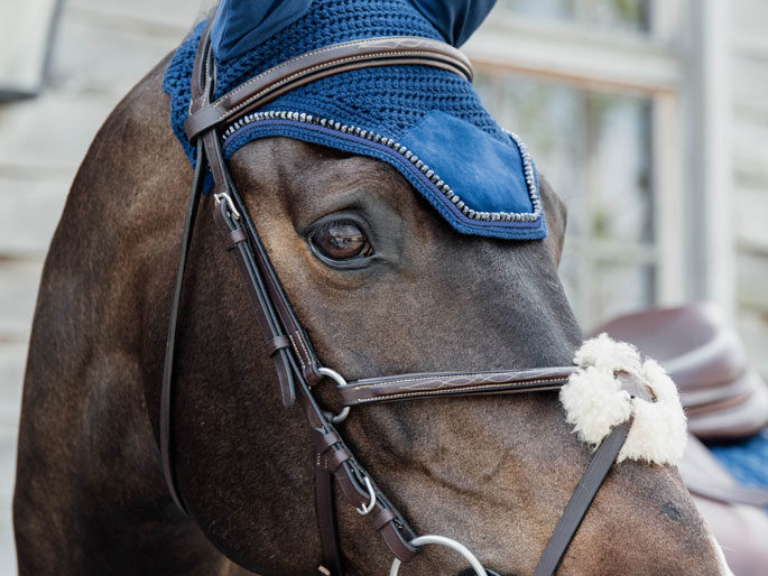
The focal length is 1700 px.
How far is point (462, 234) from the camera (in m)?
1.175
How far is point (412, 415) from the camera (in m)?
1.158
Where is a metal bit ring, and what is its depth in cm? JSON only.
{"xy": [472, 565], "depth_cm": 112.1}
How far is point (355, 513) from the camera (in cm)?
117.6
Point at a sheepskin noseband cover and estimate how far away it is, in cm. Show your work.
Pixel: (618, 406)
Opposite edges: (574, 356), (682, 454)
Span in the image = √((682 − 574)² + (454 − 356)²) = 146 px
Real span ≈ 9.6 cm
Distance = focal length × real span / span in the image = 1700 × 9.6 / 146 = 111.8 cm
